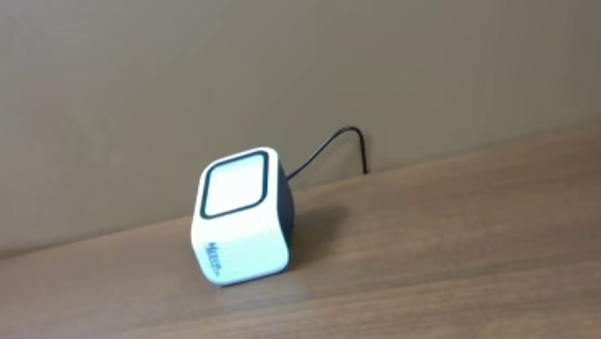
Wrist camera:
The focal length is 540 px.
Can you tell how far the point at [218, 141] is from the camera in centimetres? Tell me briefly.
The point at [218, 141] sits about 66.3 centimetres away.

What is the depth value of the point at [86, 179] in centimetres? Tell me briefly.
73.3 centimetres, roughly.

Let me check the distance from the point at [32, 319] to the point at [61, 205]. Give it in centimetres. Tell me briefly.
Just about 20.2 centimetres.

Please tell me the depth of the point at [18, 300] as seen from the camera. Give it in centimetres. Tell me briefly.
The depth is 66.3 centimetres.

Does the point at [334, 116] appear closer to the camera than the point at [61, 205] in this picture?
yes

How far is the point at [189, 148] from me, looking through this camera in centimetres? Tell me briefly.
I'd estimate 67.6 centimetres.

